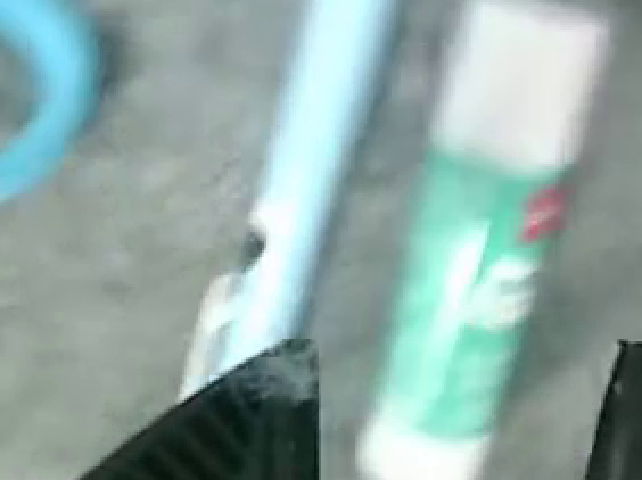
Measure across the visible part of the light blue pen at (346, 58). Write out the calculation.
Real size ~ 1.4 cm
Endpoints: (294, 45), (384, 69)
Apparent size = sqrt((384 - 294)**2 + (69 - 45)**2) = 93 px
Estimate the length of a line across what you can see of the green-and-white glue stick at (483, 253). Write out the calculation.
Real size ~ 2.1 cm
Endpoints: (407, 234), (540, 268)
Apparent size = sqrt((540 - 407)**2 + (268 - 234)**2) = 137 px
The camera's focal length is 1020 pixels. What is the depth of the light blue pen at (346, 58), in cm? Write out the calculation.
Distance = focal length * real size / apparent size = 1020 * 1.4 / 93 = 15.4 cm
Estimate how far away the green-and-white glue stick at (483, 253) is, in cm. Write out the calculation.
Distance = focal length * real size / apparent size = 1020 * 2.1 / 137 = 15.6 cm
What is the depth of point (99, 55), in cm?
15.8
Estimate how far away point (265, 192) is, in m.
0.162
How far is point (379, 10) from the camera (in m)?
0.151
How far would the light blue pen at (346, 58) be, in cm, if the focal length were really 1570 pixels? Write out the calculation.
Distance = focal length * real size / apparent size = 1570 * 1.4 / 93 = 23.6 cm
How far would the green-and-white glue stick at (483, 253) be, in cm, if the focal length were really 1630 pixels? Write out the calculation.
Distance = focal length * real size / apparent size = 1630 * 2.1 / 137 = 25.0 cm
